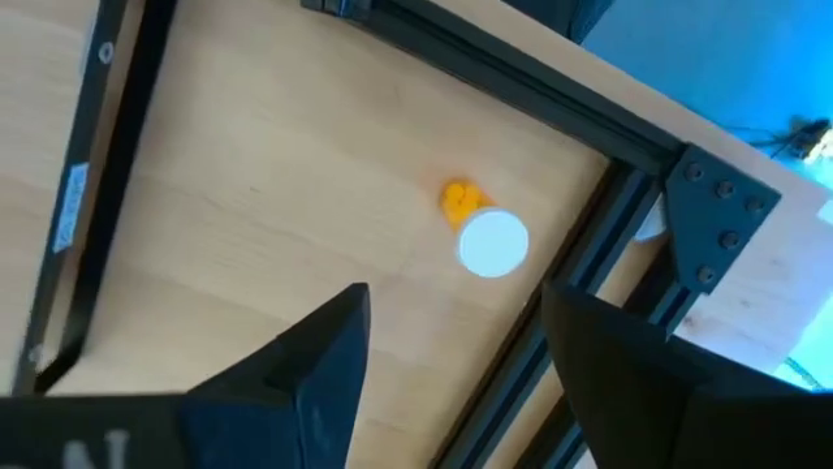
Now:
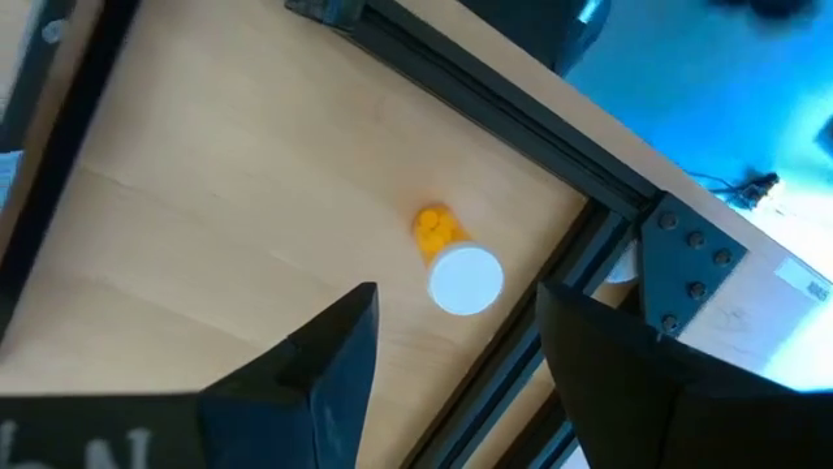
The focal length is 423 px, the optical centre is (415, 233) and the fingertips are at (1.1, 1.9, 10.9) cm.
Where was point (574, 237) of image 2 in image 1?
[600, 198]
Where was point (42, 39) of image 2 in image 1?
[98, 60]
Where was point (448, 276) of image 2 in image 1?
[475, 242]
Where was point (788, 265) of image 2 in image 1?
[827, 205]
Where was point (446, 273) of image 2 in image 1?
[472, 239]
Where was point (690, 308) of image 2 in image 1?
[724, 258]
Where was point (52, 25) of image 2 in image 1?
[105, 46]
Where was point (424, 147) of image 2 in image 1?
[445, 124]
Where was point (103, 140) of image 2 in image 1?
[154, 148]
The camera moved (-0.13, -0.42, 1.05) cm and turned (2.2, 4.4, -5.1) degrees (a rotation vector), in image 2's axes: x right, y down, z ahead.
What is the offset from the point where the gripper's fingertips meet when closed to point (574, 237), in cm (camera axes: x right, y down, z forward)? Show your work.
In image 1: (600, 198)
Lens distortion: small, but the point shifts too little to triangulate reliably
Depth by eye: about 21.1 cm
Right of the camera = (x - centre x) * depth / focal length = (574 - 415) * 21.1 / 423 = 7.9 cm
Down from the camera = (y - centre y) * depth / focal length = (237 - 233) * 21.1 / 423 = 0.2 cm
From the fingertips = (right, down, depth) - fingertips = (7.9, 0.2, 21.1) - (1.1, 1.9, 10.9) = (6.8, -1.7, 10.2) cm
Between the fingers? no
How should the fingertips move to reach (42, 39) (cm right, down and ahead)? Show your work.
In image 1: (98, 60)
Lens distortion: small
Without the rotation = (98, 60) rotated by (-2.2, -4.4, 5.1) degrees = (67, 39)
Parallax in x = 67 - 42 = 25 px
Pixels from centre = 67 - 415 = -348 px
Depth = (focal length * move right - pixels from centre * move ahead) / parallax = (423 * (-0.13) - (-348) * 1.05) / 25 = (-54.99 - (-365.4)) / 25 = 310.41 / 25 = 12.4 cm
Right of the camera: about -11.1 cm
Down from the camera: about -5.7 cm
From the fingertips = (right, down, depth) - fingertips = (-11.1, -5.7, 12.4) - (1.1, 1.9, 10.9) = (-12.2, -7.6, 1.5) cm
Between the fingers? no
